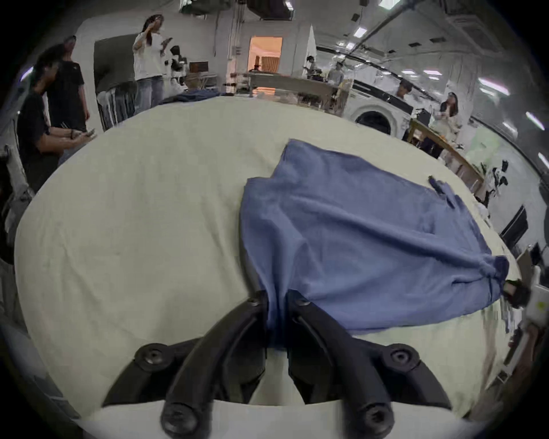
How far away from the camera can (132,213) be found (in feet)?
0.496

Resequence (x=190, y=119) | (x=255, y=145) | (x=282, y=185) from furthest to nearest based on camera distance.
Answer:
(x=190, y=119), (x=255, y=145), (x=282, y=185)

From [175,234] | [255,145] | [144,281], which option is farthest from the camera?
[255,145]

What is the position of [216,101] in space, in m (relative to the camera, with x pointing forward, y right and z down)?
(0.575, -0.260, -0.529)

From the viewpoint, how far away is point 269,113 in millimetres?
475

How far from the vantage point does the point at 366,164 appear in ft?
0.889

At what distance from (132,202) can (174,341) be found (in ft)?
0.583

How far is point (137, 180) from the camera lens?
0.613 ft

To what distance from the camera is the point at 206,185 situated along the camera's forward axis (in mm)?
193

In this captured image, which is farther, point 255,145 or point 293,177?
point 255,145

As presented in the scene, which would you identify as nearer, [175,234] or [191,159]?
[175,234]

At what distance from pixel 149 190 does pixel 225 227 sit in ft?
0.427

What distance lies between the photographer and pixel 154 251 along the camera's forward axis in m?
0.130

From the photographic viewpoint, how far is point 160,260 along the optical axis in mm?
126

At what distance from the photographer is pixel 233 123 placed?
35.6 centimetres

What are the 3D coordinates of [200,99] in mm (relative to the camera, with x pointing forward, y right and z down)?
(575, -346, -568)

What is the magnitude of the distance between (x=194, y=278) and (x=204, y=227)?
54 mm

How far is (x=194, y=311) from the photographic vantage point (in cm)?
10.8

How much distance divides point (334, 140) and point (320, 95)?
1197 millimetres

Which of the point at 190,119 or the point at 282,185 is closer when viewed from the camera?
the point at 282,185

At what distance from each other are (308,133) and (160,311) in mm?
442

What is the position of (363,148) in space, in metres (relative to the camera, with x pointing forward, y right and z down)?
(0.387, 0.251, -0.202)

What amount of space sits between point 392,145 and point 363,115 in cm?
78.4
